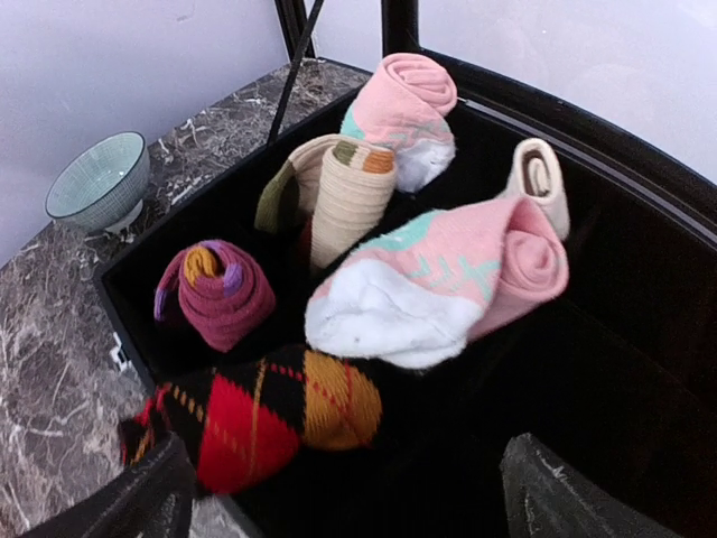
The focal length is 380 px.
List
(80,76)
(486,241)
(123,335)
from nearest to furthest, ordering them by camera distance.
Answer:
(486,241), (123,335), (80,76)

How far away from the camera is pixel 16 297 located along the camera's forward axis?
0.293m

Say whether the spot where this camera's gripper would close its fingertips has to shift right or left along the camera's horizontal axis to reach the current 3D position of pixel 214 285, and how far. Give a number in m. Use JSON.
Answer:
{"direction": "left", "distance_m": 0.051}

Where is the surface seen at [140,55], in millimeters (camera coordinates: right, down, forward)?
(-252, -259, 369)

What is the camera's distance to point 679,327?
15.0 cm

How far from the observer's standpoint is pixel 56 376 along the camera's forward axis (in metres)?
0.236

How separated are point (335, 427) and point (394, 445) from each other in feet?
0.107

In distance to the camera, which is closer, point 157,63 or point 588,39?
point 588,39

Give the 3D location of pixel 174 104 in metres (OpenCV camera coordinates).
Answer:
(-0.227, -0.215, 0.434)

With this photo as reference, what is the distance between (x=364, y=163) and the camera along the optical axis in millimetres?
188

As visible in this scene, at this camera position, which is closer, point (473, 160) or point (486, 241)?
point (486, 241)

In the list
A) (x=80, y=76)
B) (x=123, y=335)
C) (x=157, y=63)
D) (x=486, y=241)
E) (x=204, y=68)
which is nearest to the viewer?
(x=486, y=241)

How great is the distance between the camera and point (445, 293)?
0.130m

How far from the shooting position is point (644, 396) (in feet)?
0.420

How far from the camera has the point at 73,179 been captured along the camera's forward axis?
0.307m

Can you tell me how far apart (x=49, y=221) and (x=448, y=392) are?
1.619 feet

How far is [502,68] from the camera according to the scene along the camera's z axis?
0.703 ft

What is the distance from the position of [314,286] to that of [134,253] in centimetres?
10.4

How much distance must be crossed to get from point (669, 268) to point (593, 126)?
3.60 inches

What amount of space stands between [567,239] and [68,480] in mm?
347

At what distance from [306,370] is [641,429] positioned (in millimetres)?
143

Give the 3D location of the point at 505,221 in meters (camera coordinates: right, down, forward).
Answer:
(0.058, -0.018, 0.132)

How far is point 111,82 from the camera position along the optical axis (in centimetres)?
36.2

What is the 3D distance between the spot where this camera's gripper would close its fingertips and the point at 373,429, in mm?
40

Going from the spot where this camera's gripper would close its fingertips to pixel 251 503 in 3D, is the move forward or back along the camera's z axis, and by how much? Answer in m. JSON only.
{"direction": "forward", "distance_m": 0.021}

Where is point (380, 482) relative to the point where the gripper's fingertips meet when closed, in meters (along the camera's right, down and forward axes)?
(0.012, 0.028, 0.036)

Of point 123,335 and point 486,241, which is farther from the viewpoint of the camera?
point 123,335
